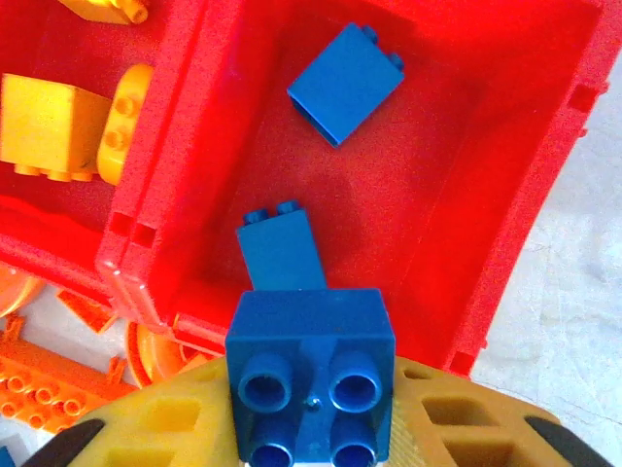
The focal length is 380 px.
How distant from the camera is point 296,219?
0.17 metres

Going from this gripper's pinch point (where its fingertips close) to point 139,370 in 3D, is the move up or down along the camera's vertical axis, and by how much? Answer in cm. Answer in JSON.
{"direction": "down", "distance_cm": 3.9}

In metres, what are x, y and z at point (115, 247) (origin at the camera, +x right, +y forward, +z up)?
(-0.064, 0.127, -0.004)

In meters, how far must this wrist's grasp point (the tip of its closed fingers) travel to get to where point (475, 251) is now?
0.07

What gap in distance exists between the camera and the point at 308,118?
0.18 metres

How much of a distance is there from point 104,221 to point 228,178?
0.271 feet

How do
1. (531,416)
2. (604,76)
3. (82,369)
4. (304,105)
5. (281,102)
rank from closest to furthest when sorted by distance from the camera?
(531,416) < (604,76) < (304,105) < (281,102) < (82,369)

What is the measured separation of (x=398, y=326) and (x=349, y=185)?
7.3cm

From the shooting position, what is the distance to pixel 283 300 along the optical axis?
8.1 centimetres

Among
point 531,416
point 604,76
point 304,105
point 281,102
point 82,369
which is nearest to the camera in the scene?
point 531,416

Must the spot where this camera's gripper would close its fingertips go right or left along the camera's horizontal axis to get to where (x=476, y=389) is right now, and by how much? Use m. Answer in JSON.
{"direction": "right", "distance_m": 0.031}

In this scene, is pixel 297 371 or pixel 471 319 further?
pixel 471 319

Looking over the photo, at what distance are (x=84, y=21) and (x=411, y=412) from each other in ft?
0.75

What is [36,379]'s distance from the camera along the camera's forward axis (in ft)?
0.66

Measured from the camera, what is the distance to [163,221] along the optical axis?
0.403ft

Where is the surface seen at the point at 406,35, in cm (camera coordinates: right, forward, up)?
(4.4, 16.8, 8.8)

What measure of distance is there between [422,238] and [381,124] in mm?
61

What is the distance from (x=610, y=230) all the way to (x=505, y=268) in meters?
0.12

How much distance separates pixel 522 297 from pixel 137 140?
19.4 cm

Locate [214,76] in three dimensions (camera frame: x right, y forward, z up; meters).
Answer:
(-0.028, 0.116, 0.048)

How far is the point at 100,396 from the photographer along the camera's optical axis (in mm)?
203

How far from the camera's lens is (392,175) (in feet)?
0.63

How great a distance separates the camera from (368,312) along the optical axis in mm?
76

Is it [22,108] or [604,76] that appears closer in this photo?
[604,76]

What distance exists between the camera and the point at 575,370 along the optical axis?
20.1 cm

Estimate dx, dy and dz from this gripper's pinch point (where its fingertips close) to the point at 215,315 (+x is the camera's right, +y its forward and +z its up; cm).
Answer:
(-4.2, 7.7, -0.1)

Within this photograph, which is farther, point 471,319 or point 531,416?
point 471,319
